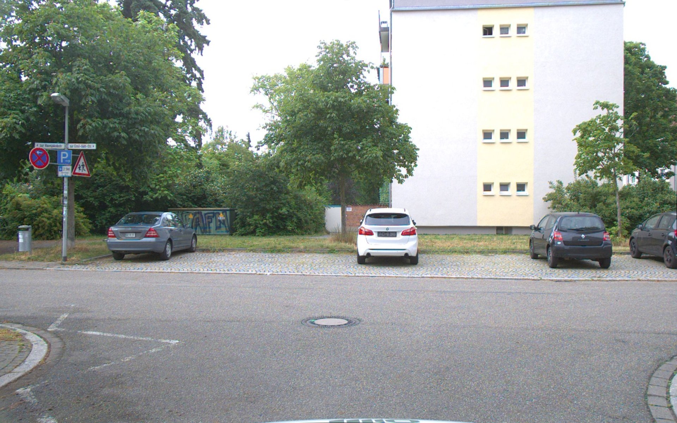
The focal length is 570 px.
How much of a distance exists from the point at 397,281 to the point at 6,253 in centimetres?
1436

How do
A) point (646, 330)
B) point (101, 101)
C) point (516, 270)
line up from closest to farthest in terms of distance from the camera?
1. point (646, 330)
2. point (516, 270)
3. point (101, 101)

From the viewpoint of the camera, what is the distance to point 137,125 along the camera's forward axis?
17592 millimetres

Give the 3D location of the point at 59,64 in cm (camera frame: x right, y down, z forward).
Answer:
(-877, -422, 1755)

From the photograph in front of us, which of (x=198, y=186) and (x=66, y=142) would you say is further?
(x=198, y=186)

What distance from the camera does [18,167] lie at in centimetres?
1920

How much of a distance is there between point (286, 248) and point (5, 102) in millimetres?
9656

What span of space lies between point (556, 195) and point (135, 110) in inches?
818

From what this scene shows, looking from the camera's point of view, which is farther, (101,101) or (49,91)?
(101,101)

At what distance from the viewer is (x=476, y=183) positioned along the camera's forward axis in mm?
31438

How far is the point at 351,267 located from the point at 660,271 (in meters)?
8.01

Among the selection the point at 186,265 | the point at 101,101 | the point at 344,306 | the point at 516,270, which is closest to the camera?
the point at 344,306

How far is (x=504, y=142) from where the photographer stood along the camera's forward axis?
31.3 metres

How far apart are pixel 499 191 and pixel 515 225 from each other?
194cm

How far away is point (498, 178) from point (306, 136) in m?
14.3

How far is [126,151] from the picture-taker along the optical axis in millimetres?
19170

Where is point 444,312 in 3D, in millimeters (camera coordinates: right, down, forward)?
(1434, 1408, 8092)

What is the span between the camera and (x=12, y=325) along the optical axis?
23.7ft

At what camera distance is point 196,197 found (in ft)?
104

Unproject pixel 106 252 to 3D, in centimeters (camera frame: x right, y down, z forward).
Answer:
(-796, 141, 1909)

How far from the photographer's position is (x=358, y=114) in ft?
70.8

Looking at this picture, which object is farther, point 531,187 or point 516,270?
point 531,187

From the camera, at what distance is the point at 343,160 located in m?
22.4
